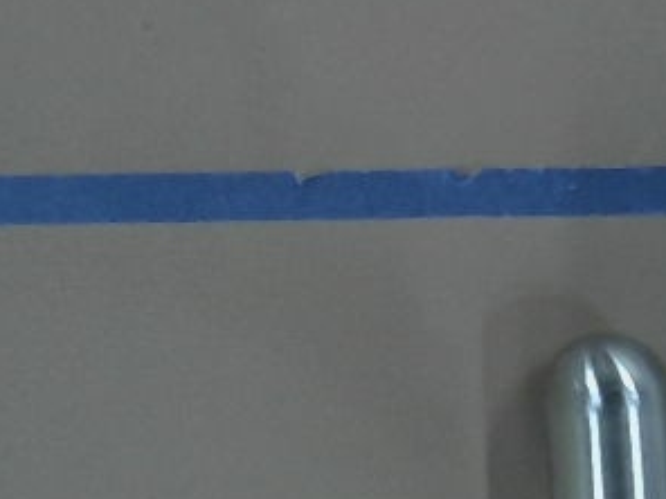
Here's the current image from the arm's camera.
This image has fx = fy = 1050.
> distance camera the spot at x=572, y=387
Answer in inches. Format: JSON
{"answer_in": 7.9}
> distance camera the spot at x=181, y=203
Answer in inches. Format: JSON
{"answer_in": 8.4}
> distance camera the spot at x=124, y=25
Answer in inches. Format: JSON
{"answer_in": 8.4}
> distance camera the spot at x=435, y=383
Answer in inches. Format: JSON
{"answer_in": 8.4}
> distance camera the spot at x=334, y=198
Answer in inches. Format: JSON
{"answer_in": 8.3}
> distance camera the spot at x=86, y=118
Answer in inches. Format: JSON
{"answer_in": 8.5}
